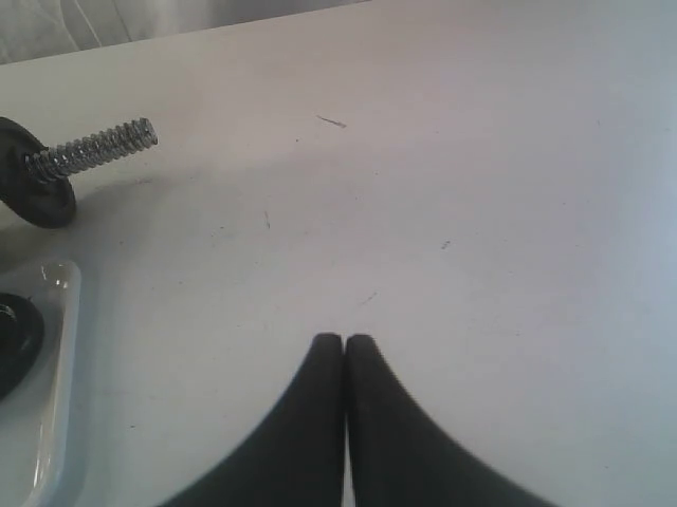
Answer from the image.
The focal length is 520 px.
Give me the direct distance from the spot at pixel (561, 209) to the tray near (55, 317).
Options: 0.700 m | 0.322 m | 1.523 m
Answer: 0.322 m
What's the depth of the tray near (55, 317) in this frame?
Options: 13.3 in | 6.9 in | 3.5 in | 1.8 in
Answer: 13.3 in
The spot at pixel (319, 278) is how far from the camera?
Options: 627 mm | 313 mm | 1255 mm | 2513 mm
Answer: 313 mm
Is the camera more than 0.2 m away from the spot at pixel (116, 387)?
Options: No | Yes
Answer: Yes
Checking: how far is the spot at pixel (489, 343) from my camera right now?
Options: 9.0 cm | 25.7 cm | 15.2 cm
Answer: 25.7 cm
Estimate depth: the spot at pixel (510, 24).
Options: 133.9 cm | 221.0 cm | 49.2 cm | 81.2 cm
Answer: 49.2 cm
